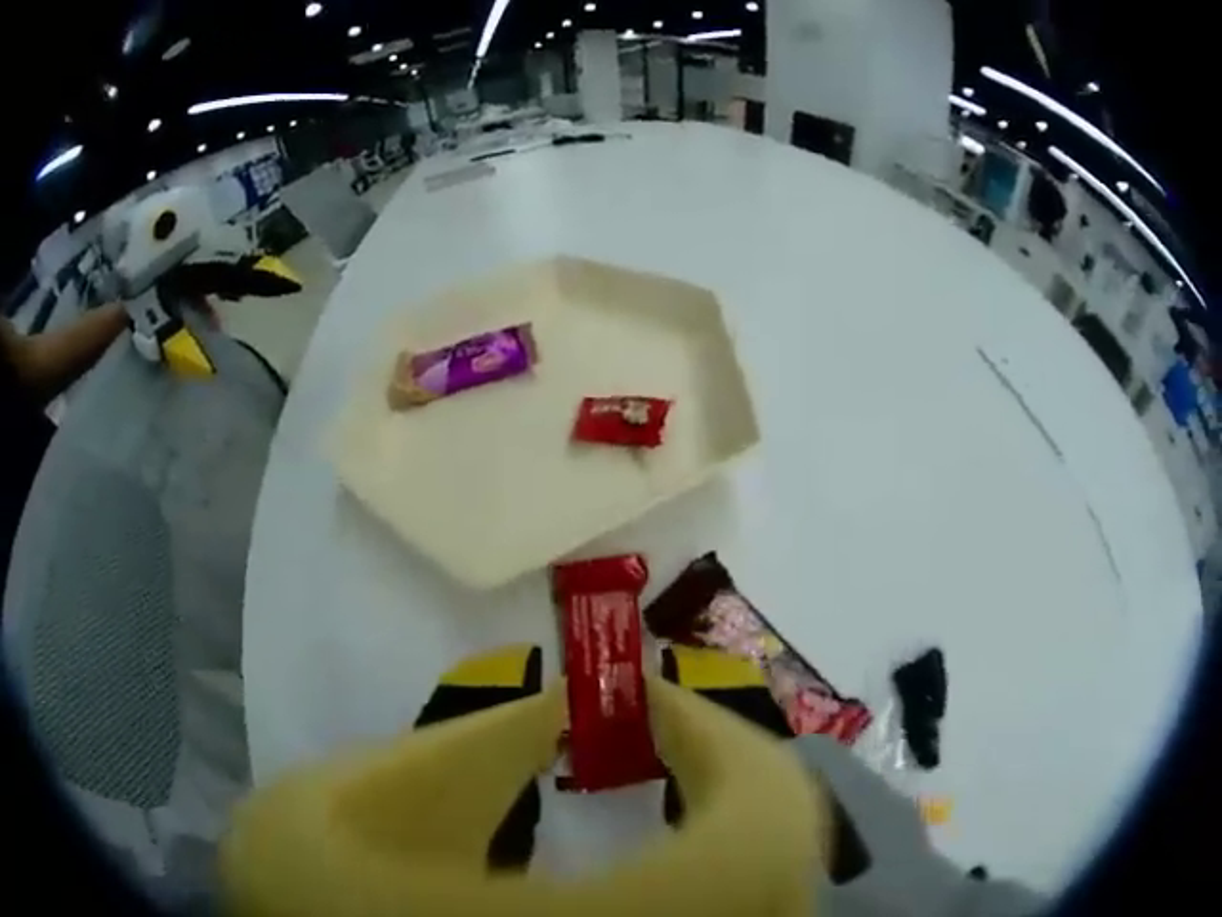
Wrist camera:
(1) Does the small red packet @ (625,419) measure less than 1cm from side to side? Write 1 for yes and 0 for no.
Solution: 0
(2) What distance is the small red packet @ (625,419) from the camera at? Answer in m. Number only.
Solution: 0.177
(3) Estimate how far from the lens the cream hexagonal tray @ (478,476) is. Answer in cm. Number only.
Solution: 18.1
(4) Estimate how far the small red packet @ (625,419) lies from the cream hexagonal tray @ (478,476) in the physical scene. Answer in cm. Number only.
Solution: 7.3
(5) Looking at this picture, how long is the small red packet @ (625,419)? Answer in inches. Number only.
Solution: 1.5
